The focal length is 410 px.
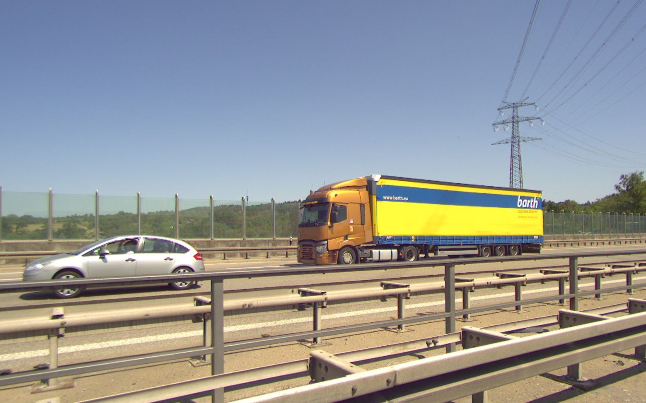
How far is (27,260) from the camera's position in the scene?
59.9 feet

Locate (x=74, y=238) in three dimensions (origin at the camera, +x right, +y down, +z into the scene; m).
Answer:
(-12.32, 1.79, 19.77)

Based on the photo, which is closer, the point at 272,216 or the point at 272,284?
the point at 272,284

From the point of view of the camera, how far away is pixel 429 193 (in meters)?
21.1

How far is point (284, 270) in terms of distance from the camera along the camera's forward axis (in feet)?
49.2

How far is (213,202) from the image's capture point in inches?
935

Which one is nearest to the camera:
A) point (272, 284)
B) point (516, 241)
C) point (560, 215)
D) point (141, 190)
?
point (272, 284)

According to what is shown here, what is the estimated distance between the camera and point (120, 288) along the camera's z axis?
33.6 ft

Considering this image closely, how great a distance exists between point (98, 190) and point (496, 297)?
1953 cm

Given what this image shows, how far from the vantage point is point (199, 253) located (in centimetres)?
1083

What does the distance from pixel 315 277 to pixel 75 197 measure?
14.2m

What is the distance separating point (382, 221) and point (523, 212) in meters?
11.5

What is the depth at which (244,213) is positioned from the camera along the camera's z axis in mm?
24727

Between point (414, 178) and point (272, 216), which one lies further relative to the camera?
point (272, 216)

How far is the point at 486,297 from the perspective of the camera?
8.58m

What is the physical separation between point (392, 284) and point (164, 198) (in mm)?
19300

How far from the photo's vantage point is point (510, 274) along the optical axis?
21.9 ft

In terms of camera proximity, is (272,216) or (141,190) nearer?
(141,190)

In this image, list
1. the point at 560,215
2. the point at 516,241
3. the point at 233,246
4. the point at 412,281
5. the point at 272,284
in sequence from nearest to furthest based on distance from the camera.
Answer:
the point at 412,281
the point at 272,284
the point at 233,246
the point at 516,241
the point at 560,215

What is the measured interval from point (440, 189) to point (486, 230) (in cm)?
440

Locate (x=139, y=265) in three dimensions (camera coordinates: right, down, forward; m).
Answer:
(-4.77, 1.60, 10.41)

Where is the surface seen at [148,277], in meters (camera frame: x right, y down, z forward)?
(-4.46, 1.88, 10.24)

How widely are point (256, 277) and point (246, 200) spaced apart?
13.8 metres
